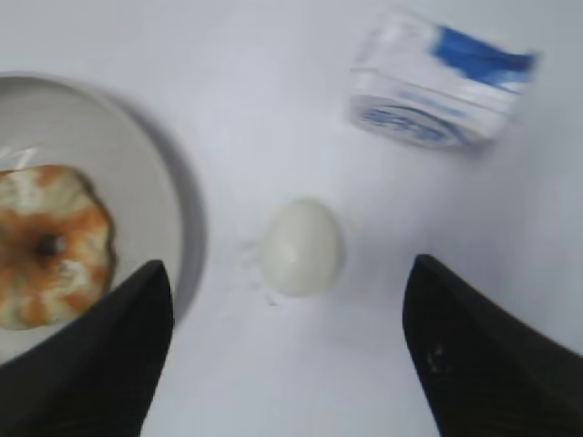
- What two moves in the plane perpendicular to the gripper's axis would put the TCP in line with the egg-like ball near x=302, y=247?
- right 1.2 cm / down 8.1 cm
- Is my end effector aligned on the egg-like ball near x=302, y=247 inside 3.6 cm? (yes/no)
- no
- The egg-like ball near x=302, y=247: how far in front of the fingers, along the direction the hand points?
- approx. 16.5 cm
